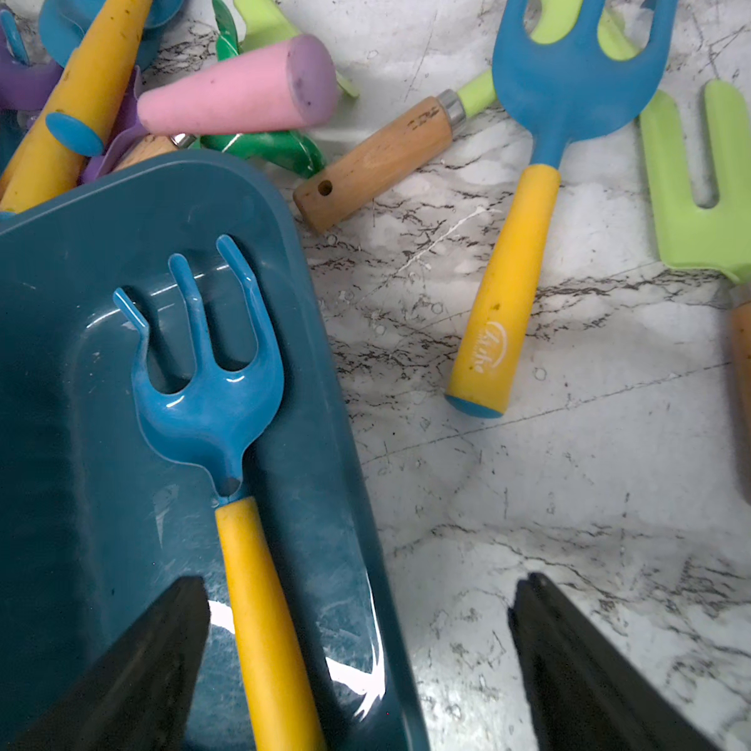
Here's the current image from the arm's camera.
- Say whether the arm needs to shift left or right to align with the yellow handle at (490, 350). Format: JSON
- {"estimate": "right"}
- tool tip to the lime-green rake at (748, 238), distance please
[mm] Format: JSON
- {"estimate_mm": 211}
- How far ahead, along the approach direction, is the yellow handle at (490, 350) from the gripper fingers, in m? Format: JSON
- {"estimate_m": 0.093}
